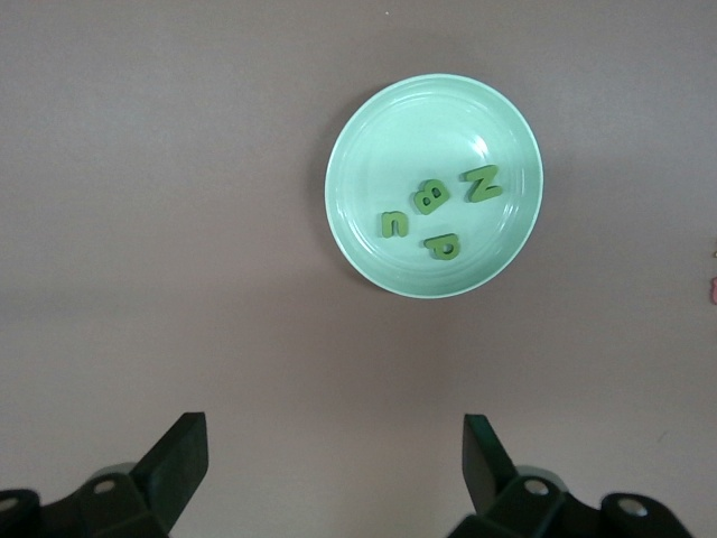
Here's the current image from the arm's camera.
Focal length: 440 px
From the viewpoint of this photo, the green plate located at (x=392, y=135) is 15.5 inches away.
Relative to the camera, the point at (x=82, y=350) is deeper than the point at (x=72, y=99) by 2.5 inches.
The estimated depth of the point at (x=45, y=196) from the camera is 15.2 inches.
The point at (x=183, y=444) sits 5.1 inches from the camera.
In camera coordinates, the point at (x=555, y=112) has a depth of 16.1 inches.
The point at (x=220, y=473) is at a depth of 19.1 inches.
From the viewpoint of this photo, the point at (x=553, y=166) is 16.6 inches away.
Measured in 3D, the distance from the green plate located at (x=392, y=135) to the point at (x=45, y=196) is 12.5 inches.
